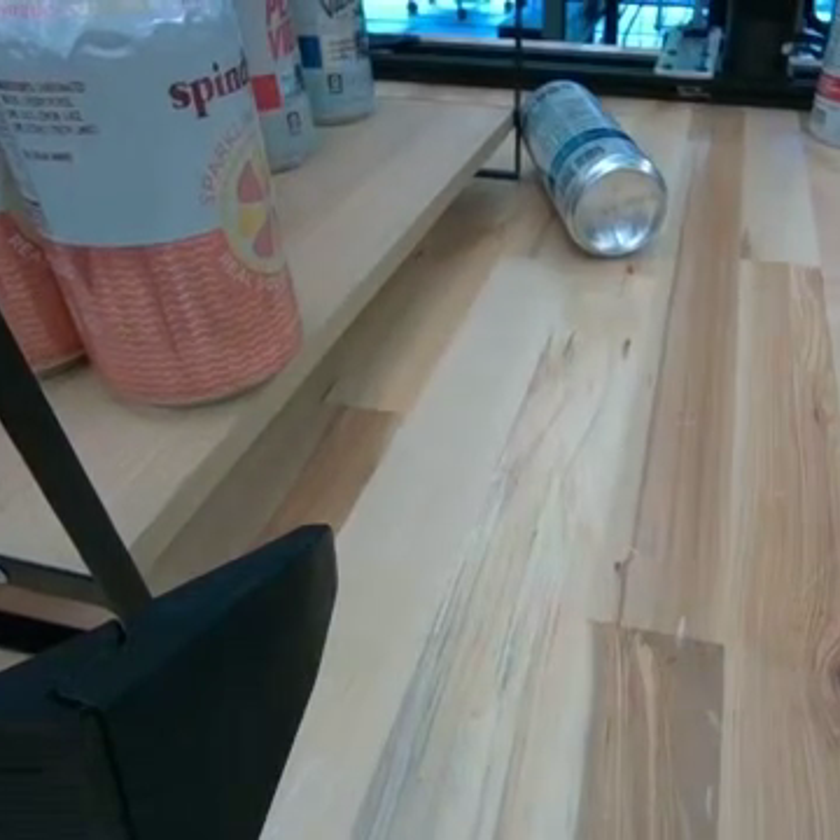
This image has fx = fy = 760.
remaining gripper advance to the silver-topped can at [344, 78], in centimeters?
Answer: around 39.9 centimeters
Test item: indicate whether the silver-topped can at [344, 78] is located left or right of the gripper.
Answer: left
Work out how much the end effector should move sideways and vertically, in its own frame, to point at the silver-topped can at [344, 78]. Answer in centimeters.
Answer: left: 12.5 centimeters, then up: 10.0 centimeters
